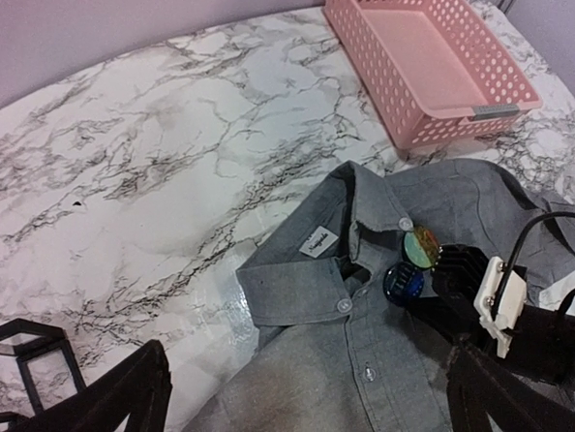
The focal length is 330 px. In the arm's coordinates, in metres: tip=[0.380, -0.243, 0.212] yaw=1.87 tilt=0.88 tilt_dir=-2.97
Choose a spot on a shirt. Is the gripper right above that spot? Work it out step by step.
Shirt: pixel (343, 361)
Where the gripper would land: (278, 350)
Offset right in the image: about 0.057 m
Offset up in the image: about -0.011 m
Image right, in the arm's axes = (cos(yaw), sin(yaw)) = (cos(1.87), sin(1.87)) = (-0.295, 0.956)
Image up, in the arm's axes = (-sin(yaw), cos(yaw)) = (-0.956, -0.295)
Move = offset right * image right + offset up * image up = 0.057 * (-0.295, 0.956) + (-0.011) * (-0.956, -0.295) = (-0.006, 0.058) m
Target = tip + move = (0.380, -0.243) + (-0.006, 0.058) = (0.374, -0.185) m
Length of the move = sqrt((-0.006)^2 + 0.058^2) = 0.058 m
Lined up (within 0.02 m)? 0.058 >= 0.02, so no
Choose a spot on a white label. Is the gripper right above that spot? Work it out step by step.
White label: pixel (321, 238)
Where the gripper would land: (278, 350)
Offset right in the image: about 0.042 m
Offset up in the image: about 0.103 m
Image right, in the arm's axes = (cos(yaw), sin(yaw)) = (cos(1.87), sin(1.87)) = (-0.295, 0.956)
Image up, in the arm's axes = (-sin(yaw), cos(yaw)) = (-0.956, -0.295)
Move = offset right * image right + offset up * image up = 0.042 * (-0.295, 0.956) + 0.103 * (-0.956, -0.295) = (-0.111, 0.010) m
Target = tip + move = (0.380, -0.243) + (-0.111, 0.010) = (0.269, -0.233) m
Length of the move = sqrt((-0.111)^2 + 0.010^2) = 0.111 m
Lined up (within 0.02 m)? 0.111 >= 0.02, so no
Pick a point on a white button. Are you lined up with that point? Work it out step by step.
White button: pixel (345, 305)
Where the gripper would land: (278, 350)
Offset right in the image: about 0.050 m
Offset up in the image: about 0.035 m
Image right, in the arm's axes = (cos(yaw), sin(yaw)) = (cos(1.87), sin(1.87)) = (-0.295, 0.956)
Image up, in the arm's axes = (-sin(yaw), cos(yaw)) = (-0.956, -0.295)
Move = offset right * image right + offset up * image up = 0.050 * (-0.295, 0.956) + 0.035 * (-0.956, -0.295) = (-0.048, 0.037) m
Target = tip + move = (0.380, -0.243) + (-0.048, 0.037) = (0.332, -0.206) m
Length of the move = sqrt((-0.048)^2 + 0.037^2) = 0.061 m
Lined up (within 0.02 m)? 0.061 >= 0.02, so no
